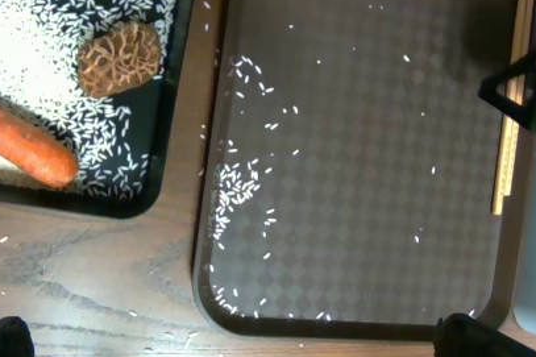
Operator: Where does the black tray @ (154, 117) sit laterally compared with the fingertips (cm)? Just the number. Positive means right.
Robot: -5.9
Operator: How far apart sideways are the gripper tips and the orange carrot @ (19, 141), and in what direction (cm)? Just the number. Count right as positive.
Robot: -13.8
Operator: how far forward must the claw go to be level with the orange carrot @ (19, 141)
Answer in cm. Just the number.
Robot: 18.7
Operator: What advance is still needed to bring the fingertips level with the black tray @ (154, 117) (cm)? Just the number.
Robot: 23.7
